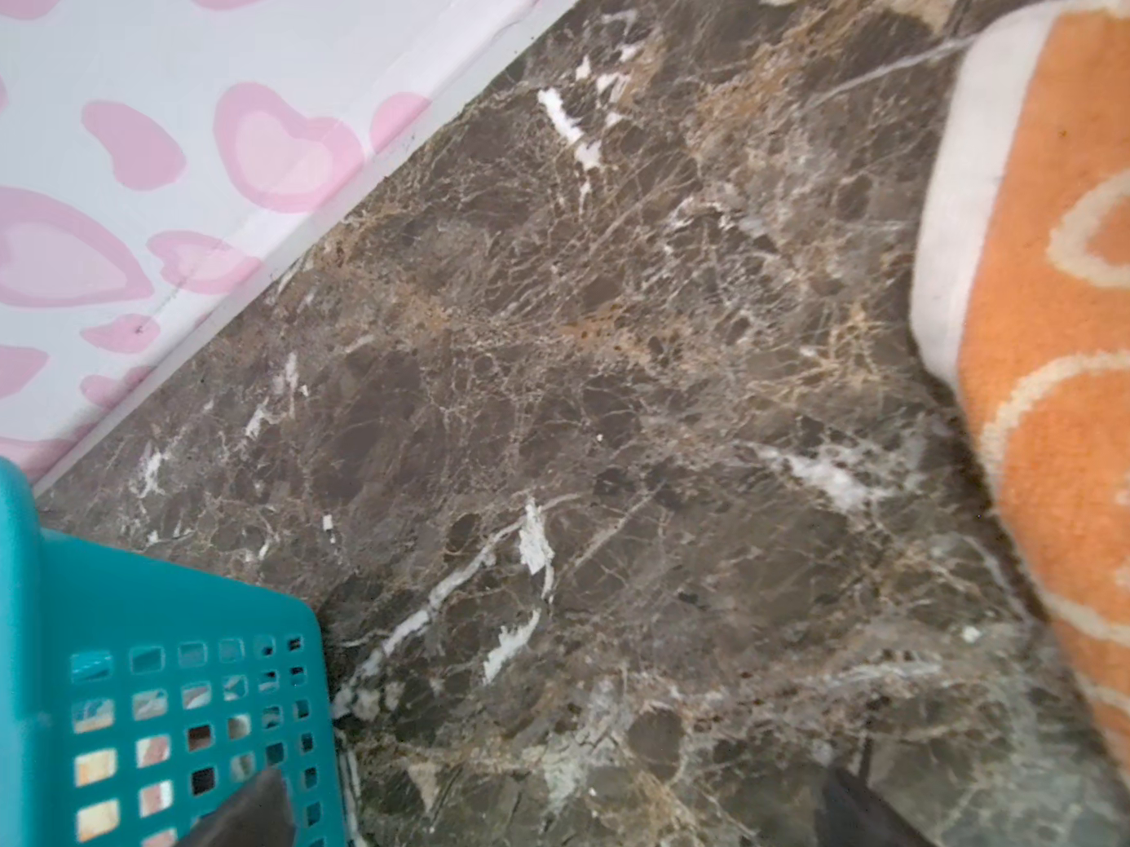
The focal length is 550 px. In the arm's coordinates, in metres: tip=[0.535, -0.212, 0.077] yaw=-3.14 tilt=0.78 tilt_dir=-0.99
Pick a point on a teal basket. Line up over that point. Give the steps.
Teal basket: at (6, 626)
Spot straight below the gripper: (656, 722)
Gap right in the picture ≈ -0.101 m
Gap up in the picture ≈ 0.027 m
Picture right, in the arm's axes = (cos(yaw), sin(yaw)) = (cos(-3.14), sin(-3.14)) = (-1.000, -0.002)
Picture up, in the arm's axes = (-sin(yaw), cos(yaw)) = (0.002, -1.000)
Move = gap right × picture right + gap up × picture up = -0.101 × (-1.000, -0.002) + 0.027 × (0.002, -1.000) = (0.101, -0.027) m
Goal = tip + move = (0.535, -0.212) + (0.101, -0.027) = (0.636, -0.239) m
Length of the move = √(0.101² + (-0.027)²) = 0.105 m
Lined up to begin with (within 0.02 m)? 0.105 ≥ 0.02, so no
